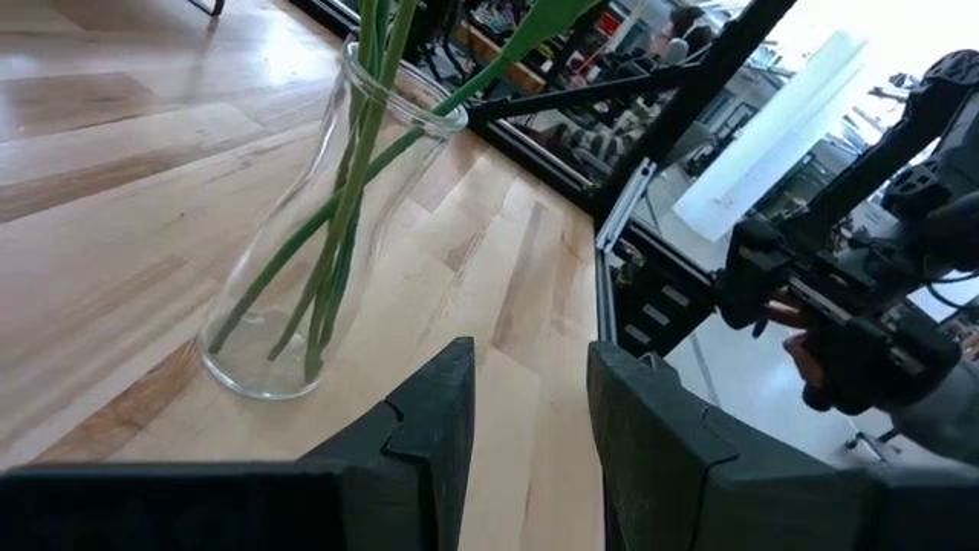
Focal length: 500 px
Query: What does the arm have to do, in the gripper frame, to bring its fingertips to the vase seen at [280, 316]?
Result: left 3.8 inches, then down 1.1 inches, then forward 3.5 inches
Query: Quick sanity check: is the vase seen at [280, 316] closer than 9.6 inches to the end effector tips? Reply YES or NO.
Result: YES
